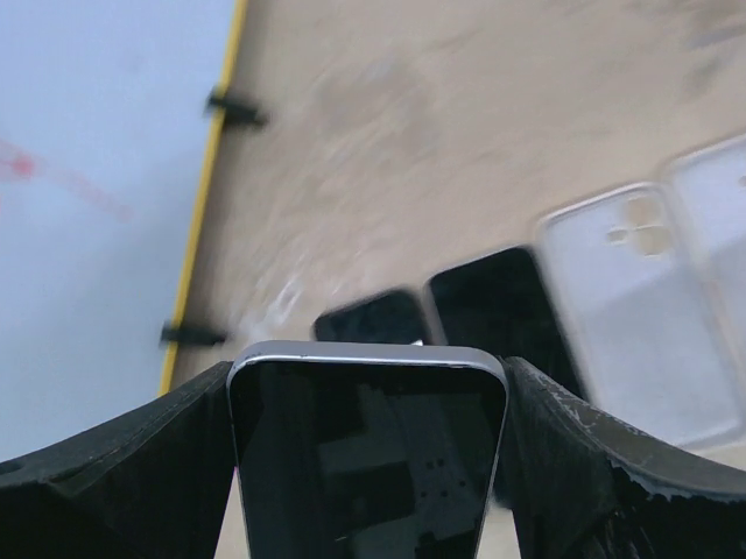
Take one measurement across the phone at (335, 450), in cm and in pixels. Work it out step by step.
Physical size ≈ 6.4 cm
Endpoints: (236, 450), (498, 450)
Size in pixels = 498 − 236 = 262 px
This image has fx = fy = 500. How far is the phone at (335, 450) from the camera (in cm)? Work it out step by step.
Distance from the camera = focal length × physical size / size in pixels = 500 × 6.4 / 262 = 12.2 cm
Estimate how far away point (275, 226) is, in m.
0.34
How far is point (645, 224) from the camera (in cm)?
28.6
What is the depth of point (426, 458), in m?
0.12
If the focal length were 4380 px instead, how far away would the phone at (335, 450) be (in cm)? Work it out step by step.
Distance from the camera = focal length × physical size / size in pixels = 4380 × 6.4 / 262 = 107.0 cm
